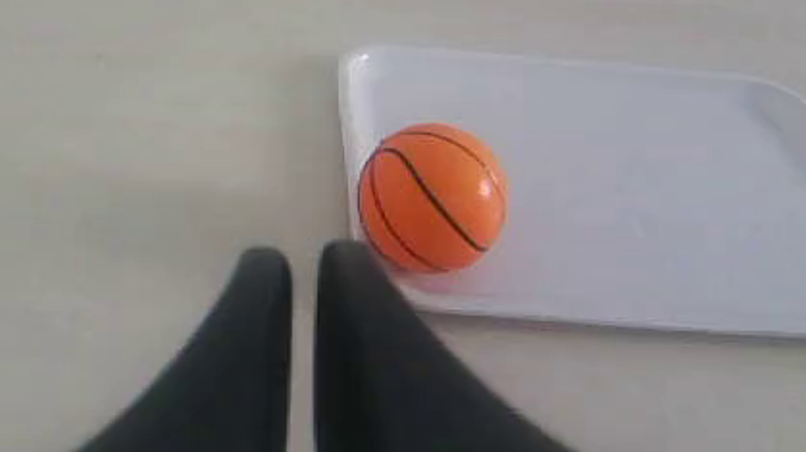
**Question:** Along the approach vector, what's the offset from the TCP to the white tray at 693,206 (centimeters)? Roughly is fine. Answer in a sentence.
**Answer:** Along the gripper's pointing direction, the white tray at 693,206 lies ahead of the fingertips by 30 centimeters.

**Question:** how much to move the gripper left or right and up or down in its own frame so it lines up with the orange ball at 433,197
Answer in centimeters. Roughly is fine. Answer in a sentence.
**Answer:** To center the orange ball at 433,197 on the tool axis, the gripper moves 5 centimeters right and 9 centimeters down.

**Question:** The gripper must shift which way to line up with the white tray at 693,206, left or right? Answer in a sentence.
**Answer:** In the photo, the white tray at 693,206 is found to the right of the gripper.

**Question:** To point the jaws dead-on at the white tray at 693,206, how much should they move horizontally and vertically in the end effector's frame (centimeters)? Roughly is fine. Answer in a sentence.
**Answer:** The alignment correction needed for the white tray at 693,206 in the tool frame is 18 centimeters right and 13 centimeters down.

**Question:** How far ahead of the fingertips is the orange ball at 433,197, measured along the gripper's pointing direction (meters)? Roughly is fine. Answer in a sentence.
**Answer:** Measured along the approach axis, the fingertips are short of the orange ball at 433,197 by 0.22 meters.

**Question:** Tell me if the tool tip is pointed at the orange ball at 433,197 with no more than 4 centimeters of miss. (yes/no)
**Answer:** no

